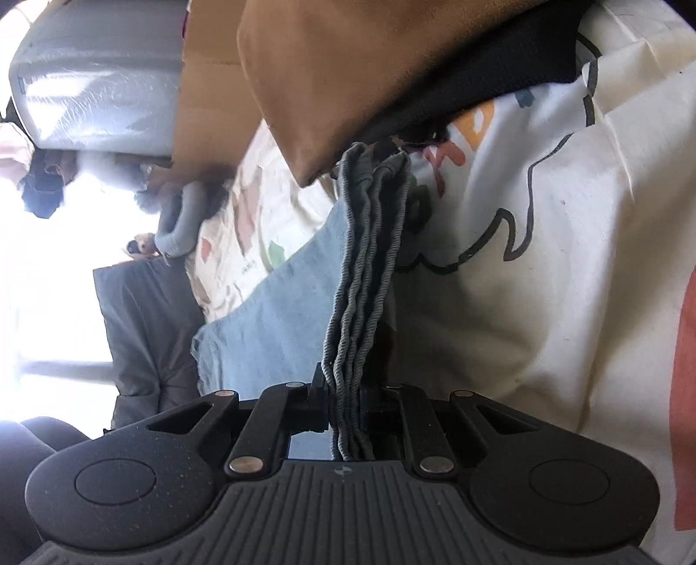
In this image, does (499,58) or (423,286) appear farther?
(423,286)

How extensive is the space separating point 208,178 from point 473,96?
41.97 inches

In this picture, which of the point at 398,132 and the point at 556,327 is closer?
the point at 556,327

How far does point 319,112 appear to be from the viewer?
0.18 metres

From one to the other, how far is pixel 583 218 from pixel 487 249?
4.9cm

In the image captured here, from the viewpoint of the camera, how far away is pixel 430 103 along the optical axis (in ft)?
0.44

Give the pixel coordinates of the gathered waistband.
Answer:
(370, 244)

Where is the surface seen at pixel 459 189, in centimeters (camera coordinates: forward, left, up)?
(13.7, -5.4, 4.6)

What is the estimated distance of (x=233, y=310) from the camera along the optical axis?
60.8 cm

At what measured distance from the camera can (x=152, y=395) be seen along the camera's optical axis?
969mm

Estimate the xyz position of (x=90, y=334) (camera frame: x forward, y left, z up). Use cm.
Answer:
(100.1, 102.7, -18.1)

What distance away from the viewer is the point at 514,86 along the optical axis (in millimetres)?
98

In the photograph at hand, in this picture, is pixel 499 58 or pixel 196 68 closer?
pixel 499 58

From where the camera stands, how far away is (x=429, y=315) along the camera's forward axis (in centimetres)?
15.7

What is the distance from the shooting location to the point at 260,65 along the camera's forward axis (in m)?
0.20

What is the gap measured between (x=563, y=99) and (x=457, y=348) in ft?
0.38

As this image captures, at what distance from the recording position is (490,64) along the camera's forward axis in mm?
99

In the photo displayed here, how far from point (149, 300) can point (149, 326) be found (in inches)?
3.77

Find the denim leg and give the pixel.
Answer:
(279, 330)
